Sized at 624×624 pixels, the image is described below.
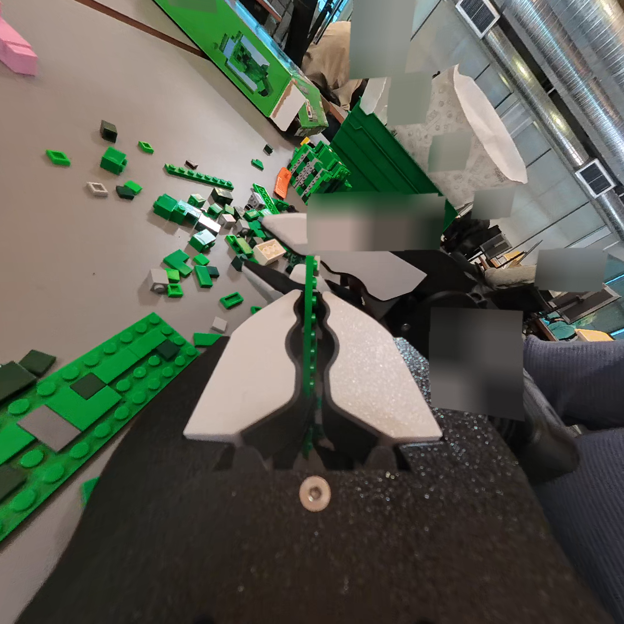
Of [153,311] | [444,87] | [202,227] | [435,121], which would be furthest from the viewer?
[435,121]

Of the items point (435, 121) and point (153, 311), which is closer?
point (153, 311)

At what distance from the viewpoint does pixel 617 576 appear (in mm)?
172

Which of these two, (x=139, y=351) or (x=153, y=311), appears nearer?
(x=139, y=351)

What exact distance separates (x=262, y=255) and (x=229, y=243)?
1.10 inches

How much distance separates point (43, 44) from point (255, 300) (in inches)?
9.93

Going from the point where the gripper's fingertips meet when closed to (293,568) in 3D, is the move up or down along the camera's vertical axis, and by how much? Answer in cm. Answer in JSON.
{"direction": "down", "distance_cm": 4.9}

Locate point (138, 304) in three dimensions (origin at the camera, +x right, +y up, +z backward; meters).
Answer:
(-0.091, 0.004, -0.138)

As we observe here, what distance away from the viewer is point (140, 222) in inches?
6.58

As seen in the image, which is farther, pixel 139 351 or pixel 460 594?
pixel 139 351

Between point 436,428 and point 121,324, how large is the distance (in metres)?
0.139

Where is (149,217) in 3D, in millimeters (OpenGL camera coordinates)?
(-108, 63, -174)

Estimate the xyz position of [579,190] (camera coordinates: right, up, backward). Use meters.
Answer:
(5.058, 2.297, -4.954)

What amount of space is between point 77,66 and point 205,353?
28.8 cm

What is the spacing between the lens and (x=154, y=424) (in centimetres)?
6.5

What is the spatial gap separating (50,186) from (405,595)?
0.707ft

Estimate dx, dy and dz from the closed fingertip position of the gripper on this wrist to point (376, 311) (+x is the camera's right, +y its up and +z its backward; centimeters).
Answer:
(4.2, -0.9, -3.0)

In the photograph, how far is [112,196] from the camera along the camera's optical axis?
16.3cm

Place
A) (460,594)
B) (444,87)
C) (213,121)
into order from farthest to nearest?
(444,87)
(213,121)
(460,594)

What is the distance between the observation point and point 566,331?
9.076 ft

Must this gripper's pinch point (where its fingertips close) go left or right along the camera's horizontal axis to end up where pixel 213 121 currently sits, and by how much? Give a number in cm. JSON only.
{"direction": "left", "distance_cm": 12.2}

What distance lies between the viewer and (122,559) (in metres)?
0.041

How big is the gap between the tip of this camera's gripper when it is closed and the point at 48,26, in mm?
318

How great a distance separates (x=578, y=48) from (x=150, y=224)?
5543mm

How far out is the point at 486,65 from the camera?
4585 mm

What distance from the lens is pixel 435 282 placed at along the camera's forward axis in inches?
5.90

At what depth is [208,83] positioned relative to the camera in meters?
0.383
